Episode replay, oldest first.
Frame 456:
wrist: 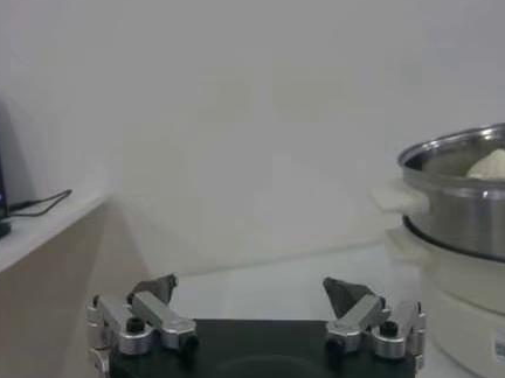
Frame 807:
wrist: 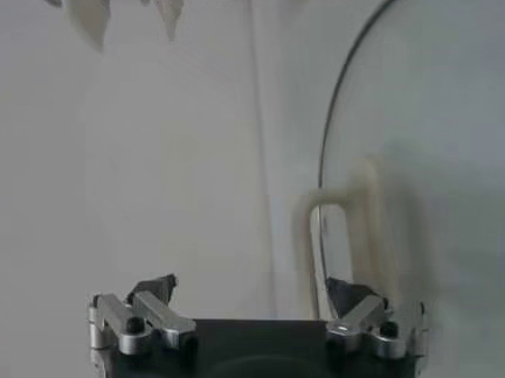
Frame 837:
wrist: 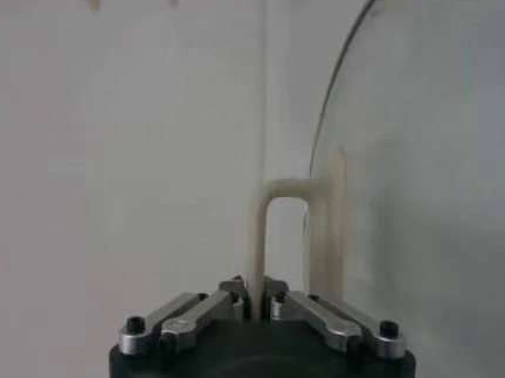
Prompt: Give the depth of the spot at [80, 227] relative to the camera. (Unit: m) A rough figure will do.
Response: 0.55 meters

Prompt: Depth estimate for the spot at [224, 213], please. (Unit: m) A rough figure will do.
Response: 0.58 meters

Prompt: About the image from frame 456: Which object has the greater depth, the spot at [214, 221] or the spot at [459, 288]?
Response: the spot at [214, 221]

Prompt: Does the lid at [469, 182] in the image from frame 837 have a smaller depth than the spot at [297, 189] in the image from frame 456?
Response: yes

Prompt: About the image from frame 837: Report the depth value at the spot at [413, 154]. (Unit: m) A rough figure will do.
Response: 0.20 meters

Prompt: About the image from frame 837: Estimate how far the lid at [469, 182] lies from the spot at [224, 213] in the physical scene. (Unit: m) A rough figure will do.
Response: 0.44 meters

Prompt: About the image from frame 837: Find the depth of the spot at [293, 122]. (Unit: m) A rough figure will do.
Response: 0.41 meters

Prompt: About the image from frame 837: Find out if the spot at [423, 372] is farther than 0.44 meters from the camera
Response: no

